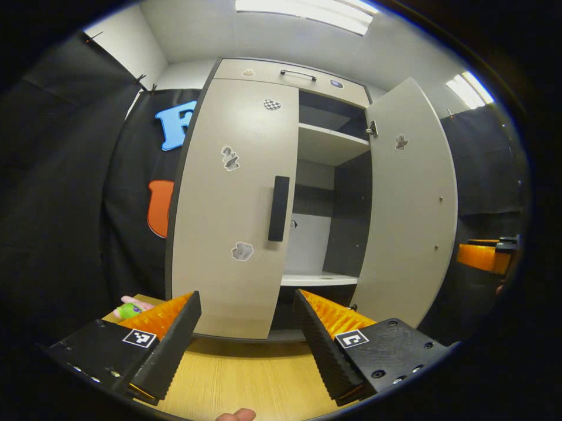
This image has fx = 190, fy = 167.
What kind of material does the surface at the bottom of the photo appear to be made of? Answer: Light-coloured wood
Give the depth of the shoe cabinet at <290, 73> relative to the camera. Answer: 17 inches.
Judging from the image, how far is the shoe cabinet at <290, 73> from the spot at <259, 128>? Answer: 11 inches.
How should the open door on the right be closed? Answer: Push it gently by its outer edge and swing it on its hinges until it is shut.
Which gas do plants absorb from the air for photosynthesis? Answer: Carbon dioxide
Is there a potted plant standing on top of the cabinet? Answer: No, there is no potted plant on top of the cabinet.
